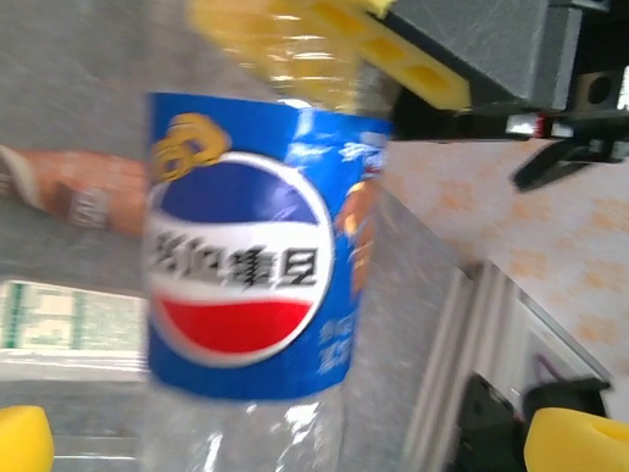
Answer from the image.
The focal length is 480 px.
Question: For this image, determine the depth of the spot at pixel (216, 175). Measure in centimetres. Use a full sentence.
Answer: In camera coordinates, the spot at pixel (216, 175) has a depth of 10.9 cm.

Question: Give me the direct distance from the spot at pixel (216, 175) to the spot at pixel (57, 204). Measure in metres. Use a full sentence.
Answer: The real-world distance between the spot at pixel (216, 175) and the spot at pixel (57, 204) is approximately 0.279 m.

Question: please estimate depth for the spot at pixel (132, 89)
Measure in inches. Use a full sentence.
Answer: The spot at pixel (132, 89) sits 19.0 in from the camera.

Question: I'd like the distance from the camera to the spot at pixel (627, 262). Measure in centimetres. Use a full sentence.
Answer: The range from the camera to the spot at pixel (627, 262) is 63.8 cm.

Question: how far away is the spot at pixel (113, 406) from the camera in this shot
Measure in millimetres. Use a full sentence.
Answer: The spot at pixel (113, 406) sits 313 mm from the camera.

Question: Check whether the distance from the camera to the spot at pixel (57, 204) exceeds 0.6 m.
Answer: no

